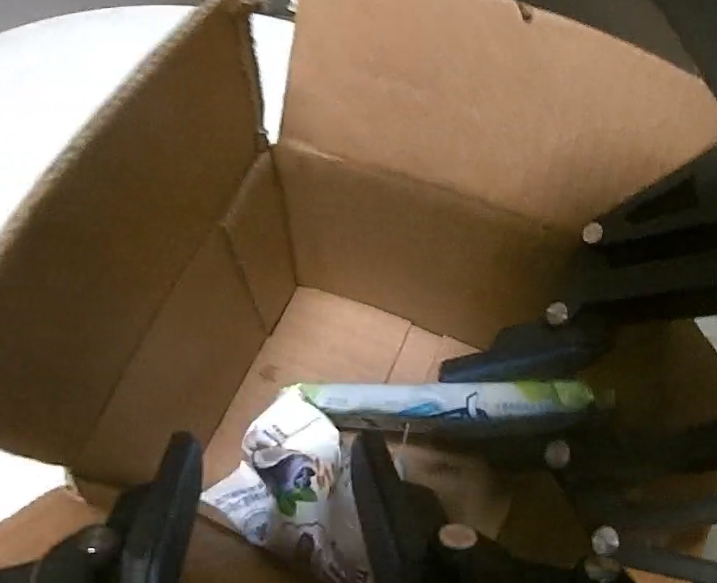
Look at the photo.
Calculate the distance from the white bag seen at <296, 487> to the spot at <599, 10>.
[1] 286.4 cm
[2] 200.0 cm
[3] 97.5 cm
[4] 139.7 cm
[3] 97.5 cm

is the spot at <115, 171> nearer to camera compared to the spot at <599, 10>
[1] Yes
[2] No
[1] Yes

Find out if the spot at <61, 165> is farther than 6.2 cm from the camera
[1] Yes
[2] No
[1] Yes

Depth estimate for the white bag seen at <296, 487>, please.
[1] 7.7 cm
[2] 1.6 cm
[3] 3.5 cm
[4] 16.8 cm
[4] 16.8 cm

does the spot at <231, 41> exceed 21 cm in distance from the camera
[1] No
[2] Yes
[1] No

Guess how far the spot at <137, 52> is from the lens.
[1] 172.5 cm
[2] 81.5 cm
[3] 38.5 cm
[4] 365.2 cm
[3] 38.5 cm

When you look at this photo, can you tell me which of the two, the spot at <175, 347> or the spot at <333, 304>, is positioned farther away from the camera that took it?
[1] the spot at <333, 304>
[2] the spot at <175, 347>
[1] the spot at <333, 304>

How far does the spot at <231, 41> sit from the spot at <333, 304>?
[1] 1.8 cm
[2] 16.5 cm
[3] 7.9 cm
[4] 3.8 cm
[2] 16.5 cm

